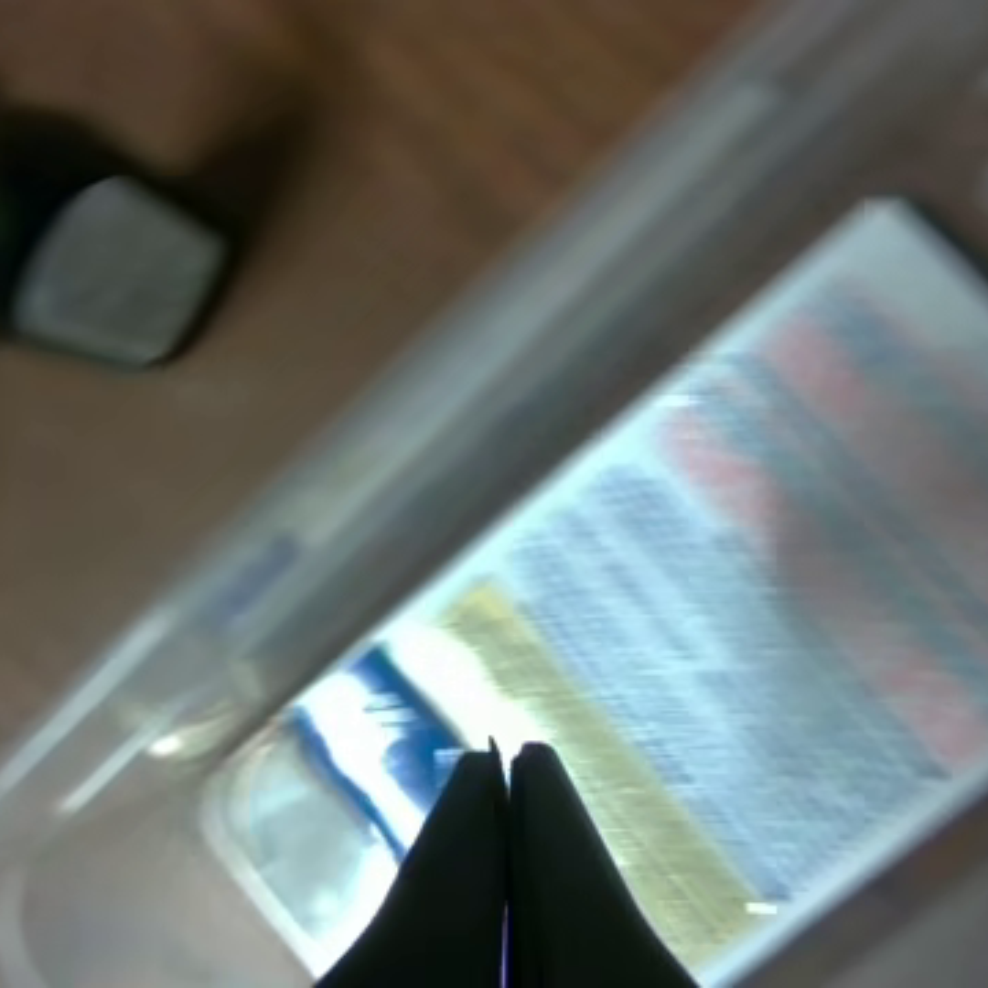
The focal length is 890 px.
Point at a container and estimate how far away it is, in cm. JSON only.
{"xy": [901, 360], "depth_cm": 17.4}
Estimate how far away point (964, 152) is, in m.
0.21
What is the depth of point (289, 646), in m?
0.23
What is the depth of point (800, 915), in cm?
17.5
